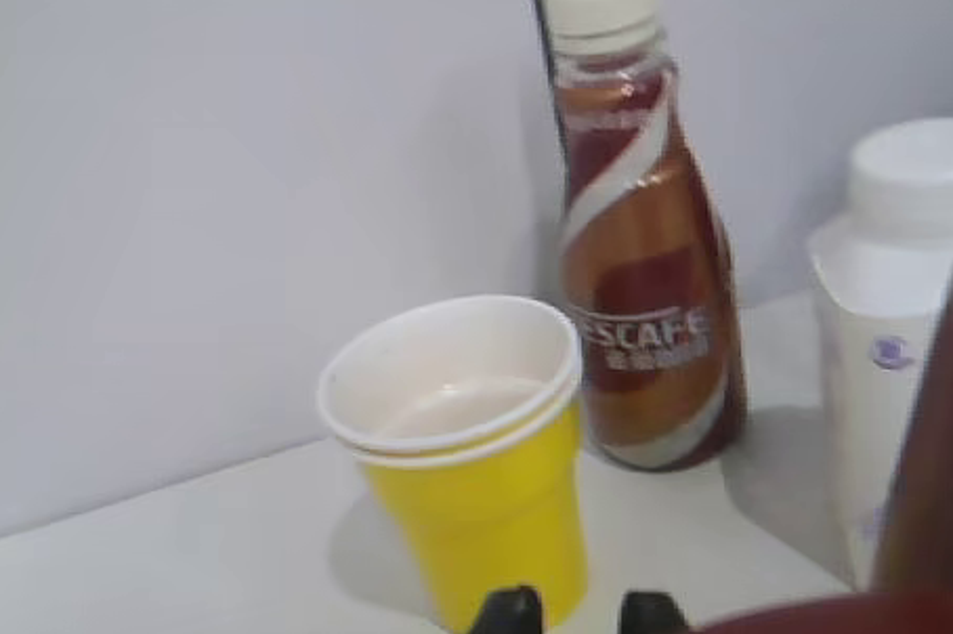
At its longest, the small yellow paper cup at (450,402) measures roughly 3.8 inches.
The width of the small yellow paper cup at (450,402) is 2.2 inches.
